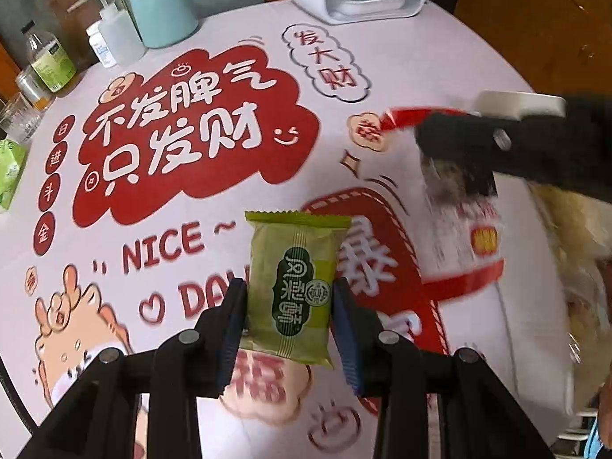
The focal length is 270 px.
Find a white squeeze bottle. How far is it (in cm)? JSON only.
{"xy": [120, 34], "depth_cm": 33.3}
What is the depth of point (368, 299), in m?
0.212
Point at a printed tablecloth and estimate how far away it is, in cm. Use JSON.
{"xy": [409, 63], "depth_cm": 33.0}
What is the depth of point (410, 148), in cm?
26.8
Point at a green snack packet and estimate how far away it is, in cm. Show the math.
Pixel: (296, 285)
Edge pixels: (283, 357), (298, 211)
Size in pixels = √((298 − 283)² + (357 − 211)²) = 147 px
Actual size ≈ 6.3 cm
Depth = focal length × actual size ÷ size in pixels = 270 × 6.3 ÷ 147 = 11.6 cm
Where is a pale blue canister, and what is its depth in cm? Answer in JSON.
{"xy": [162, 12], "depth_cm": 32.9}
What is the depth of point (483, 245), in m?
0.088
